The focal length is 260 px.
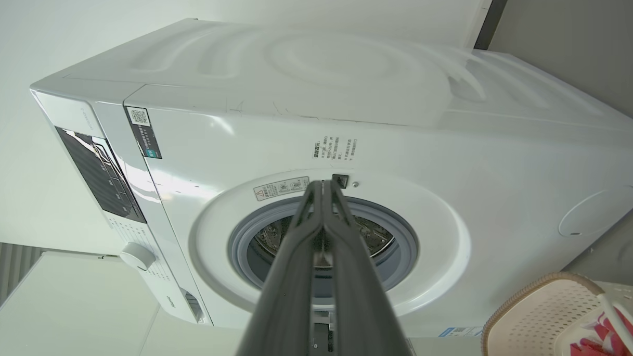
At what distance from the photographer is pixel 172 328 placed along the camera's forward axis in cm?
115.9

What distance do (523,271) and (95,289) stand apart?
68.57 inches

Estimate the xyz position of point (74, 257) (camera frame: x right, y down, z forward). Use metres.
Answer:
(-1.334, 0.441, 1.383)

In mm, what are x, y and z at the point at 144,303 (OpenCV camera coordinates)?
(-835, 610, 1239)

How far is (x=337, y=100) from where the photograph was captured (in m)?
0.31

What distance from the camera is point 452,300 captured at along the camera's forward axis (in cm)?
53.8

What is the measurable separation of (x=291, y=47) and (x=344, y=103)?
0.869ft

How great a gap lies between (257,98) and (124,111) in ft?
0.47

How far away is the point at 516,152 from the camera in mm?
298

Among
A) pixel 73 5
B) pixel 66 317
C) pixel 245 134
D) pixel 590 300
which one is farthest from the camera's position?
pixel 66 317

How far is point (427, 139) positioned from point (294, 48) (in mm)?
339

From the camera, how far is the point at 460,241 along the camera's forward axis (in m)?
0.43

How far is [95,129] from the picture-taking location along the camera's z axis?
0.29 m

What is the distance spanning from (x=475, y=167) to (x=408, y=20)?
0.63 m

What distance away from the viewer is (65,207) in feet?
3.87

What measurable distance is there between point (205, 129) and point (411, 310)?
22.22 inches

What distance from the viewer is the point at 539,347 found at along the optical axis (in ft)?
1.61

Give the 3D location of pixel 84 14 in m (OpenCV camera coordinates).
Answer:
(-0.668, -0.469, 0.702)

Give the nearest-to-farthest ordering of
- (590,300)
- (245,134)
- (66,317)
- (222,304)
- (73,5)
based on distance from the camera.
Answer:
(245,134)
(590,300)
(222,304)
(73,5)
(66,317)

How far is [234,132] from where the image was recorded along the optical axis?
0.938ft

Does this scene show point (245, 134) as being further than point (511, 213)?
No

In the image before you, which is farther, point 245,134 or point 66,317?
point 66,317

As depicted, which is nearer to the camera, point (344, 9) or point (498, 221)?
point (498, 221)
